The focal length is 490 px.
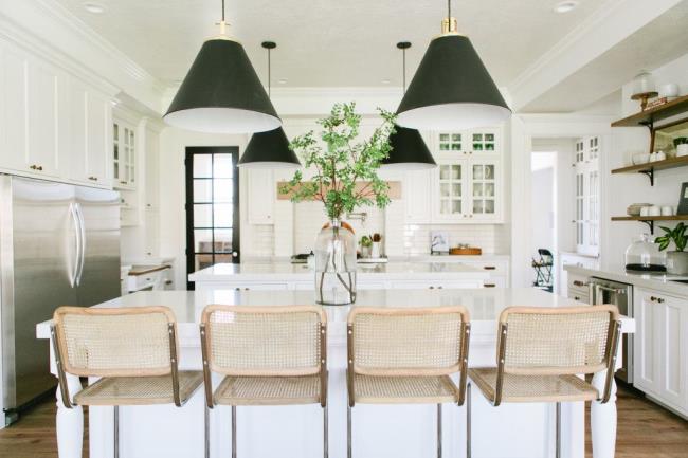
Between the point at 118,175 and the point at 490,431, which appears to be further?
the point at 118,175

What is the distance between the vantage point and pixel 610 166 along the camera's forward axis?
5.72m

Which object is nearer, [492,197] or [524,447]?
[524,447]

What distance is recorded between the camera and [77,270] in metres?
3.83

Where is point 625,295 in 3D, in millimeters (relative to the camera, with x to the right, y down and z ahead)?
(2060, 489, 3602)

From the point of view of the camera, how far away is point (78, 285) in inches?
151

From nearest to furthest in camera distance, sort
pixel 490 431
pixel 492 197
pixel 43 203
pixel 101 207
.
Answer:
pixel 490 431 → pixel 43 203 → pixel 101 207 → pixel 492 197

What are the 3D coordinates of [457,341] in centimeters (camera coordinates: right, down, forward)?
(40, 40, 173)

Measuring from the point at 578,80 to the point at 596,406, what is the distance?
3440mm

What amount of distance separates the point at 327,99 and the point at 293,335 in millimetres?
4578

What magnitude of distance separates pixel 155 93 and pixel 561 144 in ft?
19.7

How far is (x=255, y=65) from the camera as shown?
4848mm

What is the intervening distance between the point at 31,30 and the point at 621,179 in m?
5.03

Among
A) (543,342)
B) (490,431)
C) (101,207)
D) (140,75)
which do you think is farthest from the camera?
(140,75)

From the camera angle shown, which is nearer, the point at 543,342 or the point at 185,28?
the point at 543,342

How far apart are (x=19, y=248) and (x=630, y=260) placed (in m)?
4.60

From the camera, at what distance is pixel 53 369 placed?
193 cm

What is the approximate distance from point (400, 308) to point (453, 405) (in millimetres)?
838

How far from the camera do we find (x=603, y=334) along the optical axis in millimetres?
1757

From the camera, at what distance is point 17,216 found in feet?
10.5

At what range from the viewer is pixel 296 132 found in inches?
240

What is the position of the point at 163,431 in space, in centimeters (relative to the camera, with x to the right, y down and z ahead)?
(-82, 91, 222)

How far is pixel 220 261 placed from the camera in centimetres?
639
